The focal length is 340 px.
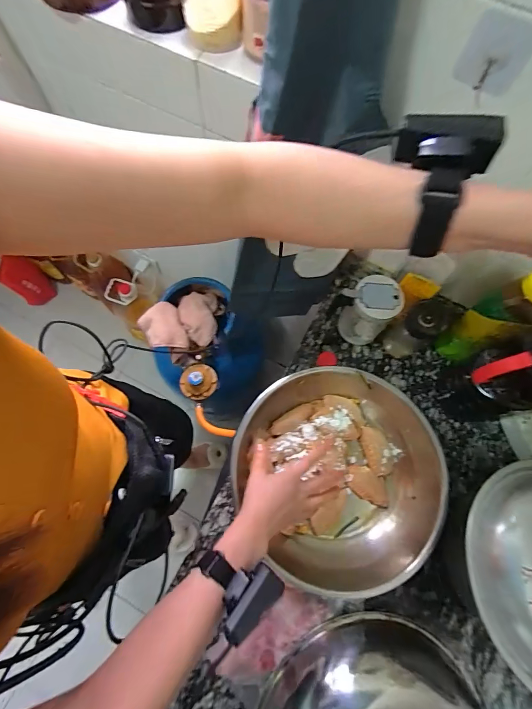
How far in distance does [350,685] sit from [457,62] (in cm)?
72.6

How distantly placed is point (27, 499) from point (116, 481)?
0.190 metres

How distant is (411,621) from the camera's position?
19.74 inches

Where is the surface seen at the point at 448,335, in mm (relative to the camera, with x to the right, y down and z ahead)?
(337, -36, 629)

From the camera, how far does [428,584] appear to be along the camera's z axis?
533mm

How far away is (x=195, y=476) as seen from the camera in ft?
4.540

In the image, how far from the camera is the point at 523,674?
38.6 centimetres

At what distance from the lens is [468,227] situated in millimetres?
235

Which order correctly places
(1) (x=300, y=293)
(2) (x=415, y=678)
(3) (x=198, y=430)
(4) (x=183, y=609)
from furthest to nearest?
(3) (x=198, y=430), (1) (x=300, y=293), (2) (x=415, y=678), (4) (x=183, y=609)

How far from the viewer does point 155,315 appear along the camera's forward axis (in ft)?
2.516

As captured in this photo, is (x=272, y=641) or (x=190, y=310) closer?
(x=272, y=641)

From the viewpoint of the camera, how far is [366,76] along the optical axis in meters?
0.331

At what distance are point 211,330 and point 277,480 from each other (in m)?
0.429

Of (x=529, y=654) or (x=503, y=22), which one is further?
(x=529, y=654)

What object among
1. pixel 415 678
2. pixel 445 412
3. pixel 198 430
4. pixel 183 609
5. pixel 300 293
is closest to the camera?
pixel 183 609

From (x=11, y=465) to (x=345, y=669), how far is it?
0.484 metres

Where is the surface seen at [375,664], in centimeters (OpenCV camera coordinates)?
(14.3, 40.5, 44.5)

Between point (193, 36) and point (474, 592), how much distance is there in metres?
0.828

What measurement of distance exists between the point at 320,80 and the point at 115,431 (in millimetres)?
461

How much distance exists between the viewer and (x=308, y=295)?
0.710 m

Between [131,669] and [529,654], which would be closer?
[131,669]

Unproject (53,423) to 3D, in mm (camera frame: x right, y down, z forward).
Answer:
(-160, 52, 256)

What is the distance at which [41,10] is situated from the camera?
0.501 metres
